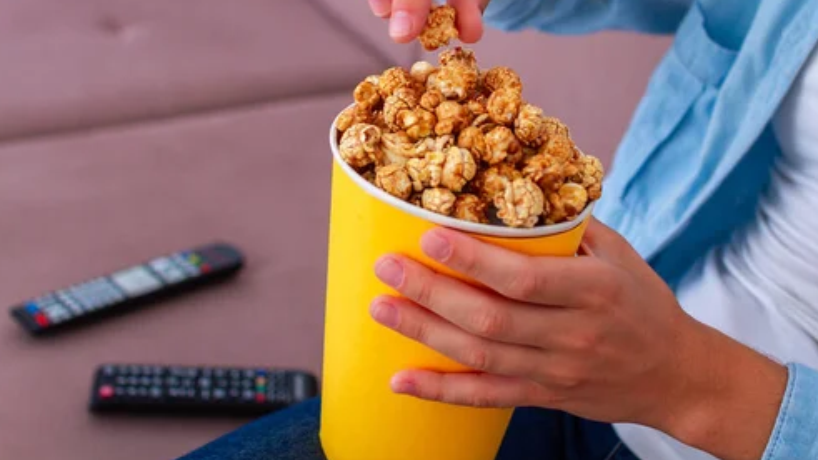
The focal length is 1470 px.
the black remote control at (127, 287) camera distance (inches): 38.8
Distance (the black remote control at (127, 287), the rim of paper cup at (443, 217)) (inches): 16.5
